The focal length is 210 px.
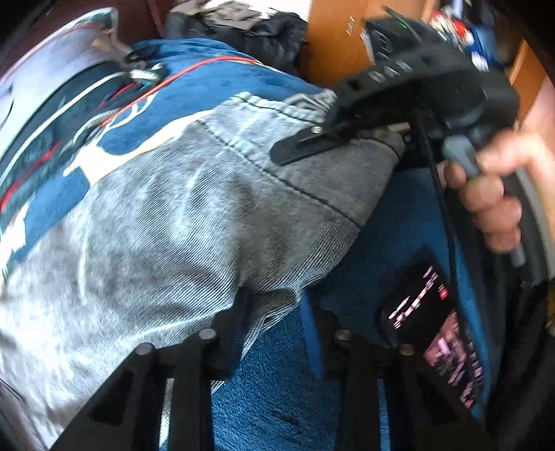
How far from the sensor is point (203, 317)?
0.333 feet

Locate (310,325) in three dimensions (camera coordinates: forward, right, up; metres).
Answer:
(0.089, 0.016, -0.039)

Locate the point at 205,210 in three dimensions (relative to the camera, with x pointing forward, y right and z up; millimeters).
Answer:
(125, -42, 17)

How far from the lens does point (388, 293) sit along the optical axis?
125mm

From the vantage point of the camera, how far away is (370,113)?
89 mm

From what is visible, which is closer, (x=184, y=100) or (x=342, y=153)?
(x=342, y=153)

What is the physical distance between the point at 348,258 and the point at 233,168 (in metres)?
0.099

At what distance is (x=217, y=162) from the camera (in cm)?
14.2

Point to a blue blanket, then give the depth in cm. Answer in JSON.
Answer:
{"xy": [277, 398], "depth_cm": 9.2}

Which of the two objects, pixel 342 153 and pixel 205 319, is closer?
pixel 205 319

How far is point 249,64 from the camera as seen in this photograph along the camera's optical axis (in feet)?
0.860

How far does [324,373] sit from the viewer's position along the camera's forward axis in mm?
62

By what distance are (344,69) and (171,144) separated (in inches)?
49.65

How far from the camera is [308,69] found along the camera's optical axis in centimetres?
95.7

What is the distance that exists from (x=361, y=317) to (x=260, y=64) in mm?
413

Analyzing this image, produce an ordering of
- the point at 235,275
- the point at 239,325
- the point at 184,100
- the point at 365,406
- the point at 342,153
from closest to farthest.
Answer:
the point at 365,406 → the point at 239,325 → the point at 235,275 → the point at 342,153 → the point at 184,100

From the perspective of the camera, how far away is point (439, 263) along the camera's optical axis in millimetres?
139

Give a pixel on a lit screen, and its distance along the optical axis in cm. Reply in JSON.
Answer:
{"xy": [436, 329], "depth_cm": 11.1}

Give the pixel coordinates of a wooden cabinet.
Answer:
[340, 35]

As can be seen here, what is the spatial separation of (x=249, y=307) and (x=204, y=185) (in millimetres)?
82
